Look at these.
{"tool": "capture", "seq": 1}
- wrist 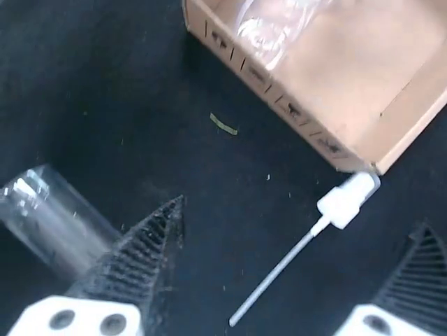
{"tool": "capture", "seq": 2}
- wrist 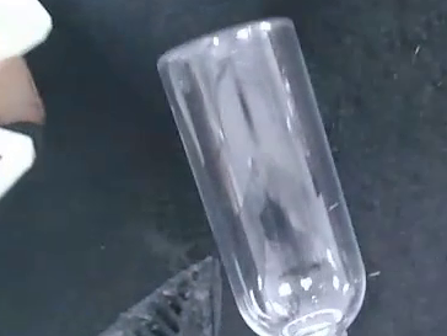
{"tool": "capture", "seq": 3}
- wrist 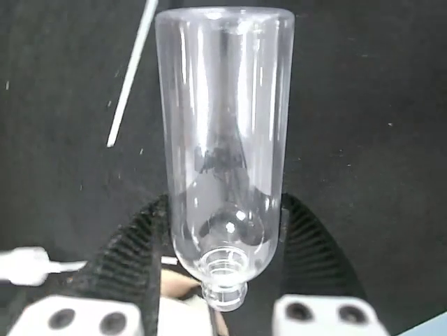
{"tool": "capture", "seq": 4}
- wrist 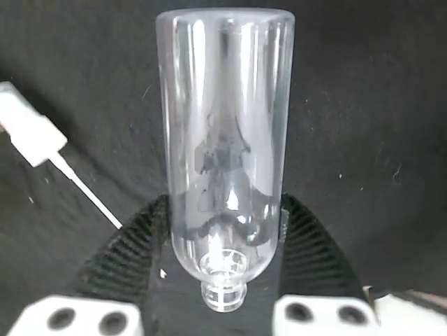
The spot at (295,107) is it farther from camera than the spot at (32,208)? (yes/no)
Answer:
no
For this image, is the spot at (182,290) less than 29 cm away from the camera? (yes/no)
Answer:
yes
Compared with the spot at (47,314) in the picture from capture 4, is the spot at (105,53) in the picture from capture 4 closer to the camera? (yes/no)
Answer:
no
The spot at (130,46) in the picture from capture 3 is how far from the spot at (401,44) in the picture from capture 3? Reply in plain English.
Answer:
I'd say 13.0 cm.
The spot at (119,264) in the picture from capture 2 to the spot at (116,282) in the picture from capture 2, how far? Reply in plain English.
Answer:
~0.7 cm
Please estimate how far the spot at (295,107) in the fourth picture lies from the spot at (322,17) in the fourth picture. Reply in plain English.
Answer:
4.4 cm or so.
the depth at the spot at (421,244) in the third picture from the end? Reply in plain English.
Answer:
Maybe 19.1 cm.
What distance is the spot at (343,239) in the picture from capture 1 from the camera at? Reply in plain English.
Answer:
Depth: 23.1 cm.
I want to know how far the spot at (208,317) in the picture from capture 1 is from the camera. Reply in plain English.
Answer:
The spot at (208,317) in the picture from capture 1 sits about 22.7 cm away.
